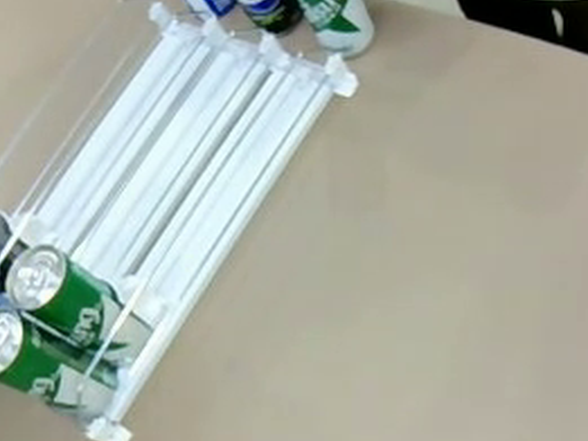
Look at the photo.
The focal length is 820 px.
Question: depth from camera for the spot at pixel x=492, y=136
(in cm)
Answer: Roughly 65.6 cm from the viewpoint.

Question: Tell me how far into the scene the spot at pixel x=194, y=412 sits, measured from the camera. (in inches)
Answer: 27.2 in from the camera.

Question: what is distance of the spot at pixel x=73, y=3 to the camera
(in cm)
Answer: Maybe 94.9 cm.

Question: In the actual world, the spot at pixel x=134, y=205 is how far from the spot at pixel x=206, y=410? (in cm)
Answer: The distance is about 20.8 cm.

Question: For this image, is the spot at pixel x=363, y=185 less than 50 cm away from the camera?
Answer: no

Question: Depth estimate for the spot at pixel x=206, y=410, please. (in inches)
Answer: It's roughly 27.2 in from the lens.

